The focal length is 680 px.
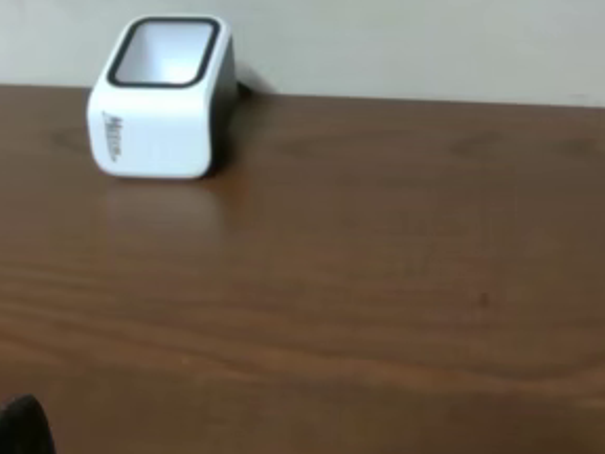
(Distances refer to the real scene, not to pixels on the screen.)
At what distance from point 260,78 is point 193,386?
0.35 metres

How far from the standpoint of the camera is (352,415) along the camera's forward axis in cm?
30.6

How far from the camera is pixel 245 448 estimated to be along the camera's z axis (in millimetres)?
297

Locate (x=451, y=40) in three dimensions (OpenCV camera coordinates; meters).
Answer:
(0.124, -0.155, 0.549)

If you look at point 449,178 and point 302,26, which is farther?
point 302,26

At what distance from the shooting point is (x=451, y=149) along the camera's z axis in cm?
50.4

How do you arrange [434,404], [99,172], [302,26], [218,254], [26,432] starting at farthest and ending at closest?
[302,26] > [99,172] > [218,254] > [434,404] > [26,432]

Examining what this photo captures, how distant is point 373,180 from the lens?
476 mm

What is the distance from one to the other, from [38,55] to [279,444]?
488mm

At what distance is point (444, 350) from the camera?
333mm

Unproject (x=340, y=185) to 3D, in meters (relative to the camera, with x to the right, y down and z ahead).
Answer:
(0.028, -0.029, 0.474)

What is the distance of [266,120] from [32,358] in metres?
0.28

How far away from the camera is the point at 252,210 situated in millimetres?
456

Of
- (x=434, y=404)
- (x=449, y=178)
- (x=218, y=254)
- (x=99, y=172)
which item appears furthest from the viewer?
(x=99, y=172)

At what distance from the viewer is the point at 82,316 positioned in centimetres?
37.8

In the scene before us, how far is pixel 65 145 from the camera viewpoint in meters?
0.55

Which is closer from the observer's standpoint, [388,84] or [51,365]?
[51,365]

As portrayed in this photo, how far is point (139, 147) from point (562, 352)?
312 mm

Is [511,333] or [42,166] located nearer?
[511,333]

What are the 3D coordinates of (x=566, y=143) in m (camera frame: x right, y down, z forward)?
(0.203, -0.064, 0.501)

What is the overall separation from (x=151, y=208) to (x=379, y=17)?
0.24 metres

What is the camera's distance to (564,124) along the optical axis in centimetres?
52.8

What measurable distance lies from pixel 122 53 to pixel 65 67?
0.17m
